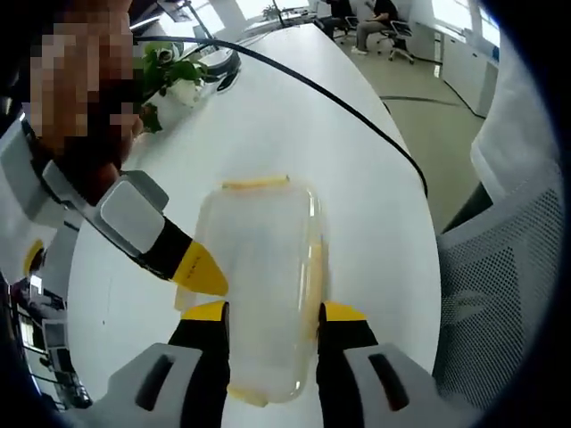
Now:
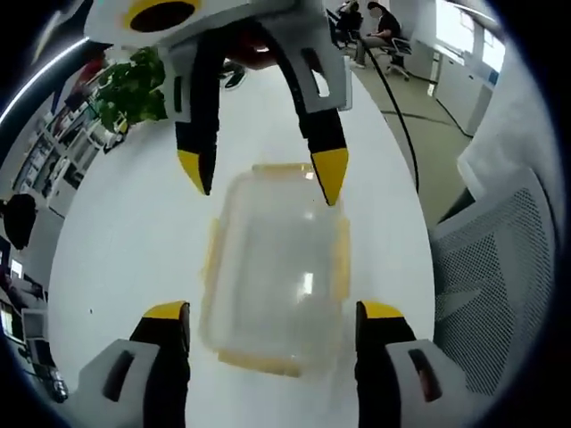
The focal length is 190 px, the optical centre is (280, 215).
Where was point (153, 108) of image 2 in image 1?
[147, 121]
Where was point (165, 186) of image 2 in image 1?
hidden
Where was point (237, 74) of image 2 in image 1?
[230, 75]
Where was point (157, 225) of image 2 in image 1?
hidden
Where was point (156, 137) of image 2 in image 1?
[153, 150]
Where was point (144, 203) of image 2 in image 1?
hidden
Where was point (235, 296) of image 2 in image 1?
hidden
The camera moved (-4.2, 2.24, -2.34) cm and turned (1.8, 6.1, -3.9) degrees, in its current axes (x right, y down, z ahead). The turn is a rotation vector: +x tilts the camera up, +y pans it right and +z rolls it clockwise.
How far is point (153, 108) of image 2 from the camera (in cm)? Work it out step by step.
Same point in image 1: (147, 121)
Lens distortion: too large to triangulate
Estimated depth ~ 36.4 cm
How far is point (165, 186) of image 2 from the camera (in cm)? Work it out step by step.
Same point in image 1: hidden, so can't triangulate
Estimated depth ~ 31.1 cm
